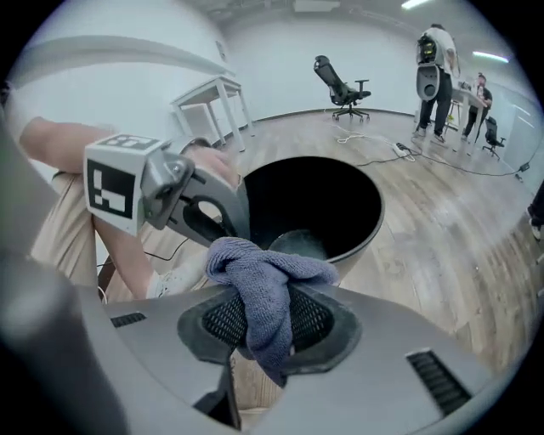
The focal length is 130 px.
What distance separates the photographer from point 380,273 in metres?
0.261

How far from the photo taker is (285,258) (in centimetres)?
8.8

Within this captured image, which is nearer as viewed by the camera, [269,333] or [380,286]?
[269,333]

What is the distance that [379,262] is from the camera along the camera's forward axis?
279 millimetres

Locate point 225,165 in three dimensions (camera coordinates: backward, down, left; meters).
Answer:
(-0.137, -0.058, 0.052)

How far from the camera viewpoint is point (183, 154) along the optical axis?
10.3cm

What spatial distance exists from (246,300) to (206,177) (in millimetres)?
109

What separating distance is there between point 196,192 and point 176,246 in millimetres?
547

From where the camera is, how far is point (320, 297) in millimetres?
65

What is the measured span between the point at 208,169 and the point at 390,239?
1.602ft

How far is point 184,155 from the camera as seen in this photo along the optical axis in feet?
0.338

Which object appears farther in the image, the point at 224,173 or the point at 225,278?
the point at 224,173

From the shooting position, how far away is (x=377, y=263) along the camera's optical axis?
280 millimetres

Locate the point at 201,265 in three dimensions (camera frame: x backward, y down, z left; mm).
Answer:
(-361, 157, 221)

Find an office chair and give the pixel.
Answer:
(342,84)

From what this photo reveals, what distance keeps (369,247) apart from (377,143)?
106.0cm

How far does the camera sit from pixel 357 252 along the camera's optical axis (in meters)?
0.104

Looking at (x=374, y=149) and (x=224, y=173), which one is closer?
(x=224, y=173)

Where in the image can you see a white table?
(208, 100)

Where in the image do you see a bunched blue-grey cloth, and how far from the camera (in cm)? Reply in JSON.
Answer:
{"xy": [269, 285], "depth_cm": 7.8}
